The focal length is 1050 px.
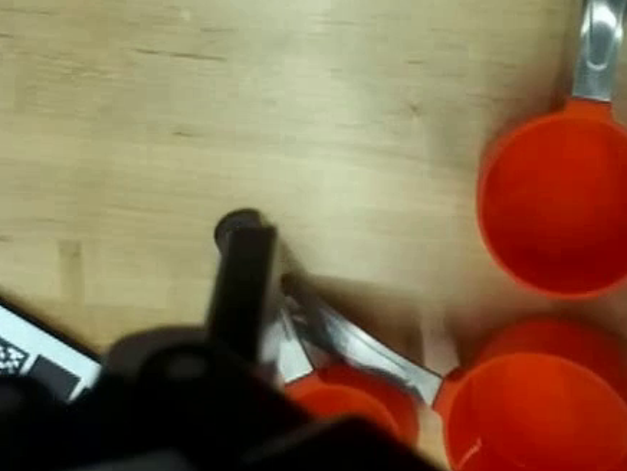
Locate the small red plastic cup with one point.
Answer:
[361,399]

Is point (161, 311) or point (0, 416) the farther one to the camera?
point (161, 311)

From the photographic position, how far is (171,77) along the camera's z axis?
0.384 m

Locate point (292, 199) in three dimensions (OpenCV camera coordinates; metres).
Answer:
(-0.007, -0.014, 0.398)

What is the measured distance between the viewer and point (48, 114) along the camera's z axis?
398 mm

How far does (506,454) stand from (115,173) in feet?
0.601

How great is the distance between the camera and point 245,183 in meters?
0.398

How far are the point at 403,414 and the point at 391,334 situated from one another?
3.3 centimetres

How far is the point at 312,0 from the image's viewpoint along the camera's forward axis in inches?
14.35

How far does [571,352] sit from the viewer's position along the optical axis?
37.5 cm

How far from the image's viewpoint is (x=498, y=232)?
1.161 ft

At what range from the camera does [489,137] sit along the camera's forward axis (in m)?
0.377

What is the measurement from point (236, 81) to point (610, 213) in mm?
140

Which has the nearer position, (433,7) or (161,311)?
(433,7)

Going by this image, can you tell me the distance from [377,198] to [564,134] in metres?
0.079

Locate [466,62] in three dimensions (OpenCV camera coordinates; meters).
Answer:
(0.054, -0.061, 0.366)

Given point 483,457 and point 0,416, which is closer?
point 0,416

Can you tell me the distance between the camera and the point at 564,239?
1.172ft
